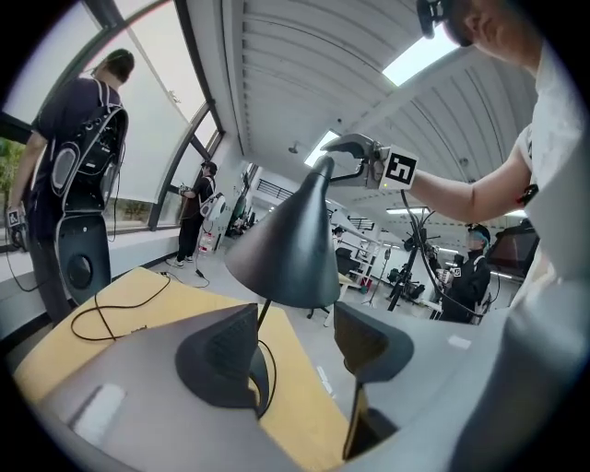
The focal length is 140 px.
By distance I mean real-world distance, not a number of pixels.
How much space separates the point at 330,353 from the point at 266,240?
170.9 centimetres

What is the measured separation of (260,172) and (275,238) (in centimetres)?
515.7

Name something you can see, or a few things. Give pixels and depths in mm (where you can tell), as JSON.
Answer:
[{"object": "thin stem", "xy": [265, 306], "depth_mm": 278}, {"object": "backpack", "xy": [78, 139]}]

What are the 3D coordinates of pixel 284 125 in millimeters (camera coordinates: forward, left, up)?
(2149, 156, 2048)

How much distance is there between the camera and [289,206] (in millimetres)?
147

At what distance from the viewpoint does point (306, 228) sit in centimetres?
13.4

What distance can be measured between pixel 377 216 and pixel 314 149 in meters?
3.359

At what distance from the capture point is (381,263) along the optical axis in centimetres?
414.9

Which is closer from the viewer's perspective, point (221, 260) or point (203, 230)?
point (203, 230)

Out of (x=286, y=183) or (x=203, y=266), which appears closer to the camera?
(x=203, y=266)

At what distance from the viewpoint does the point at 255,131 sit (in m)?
2.520

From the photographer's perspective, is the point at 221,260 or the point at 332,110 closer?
the point at 332,110

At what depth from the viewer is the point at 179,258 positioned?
167.5 cm

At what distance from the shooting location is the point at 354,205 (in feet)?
13.841

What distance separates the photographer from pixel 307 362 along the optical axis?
31.2 centimetres

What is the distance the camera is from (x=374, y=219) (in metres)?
4.207

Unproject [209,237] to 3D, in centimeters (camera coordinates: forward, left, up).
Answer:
(236.3, 154.8, -0.8)

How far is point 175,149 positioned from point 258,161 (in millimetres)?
2478
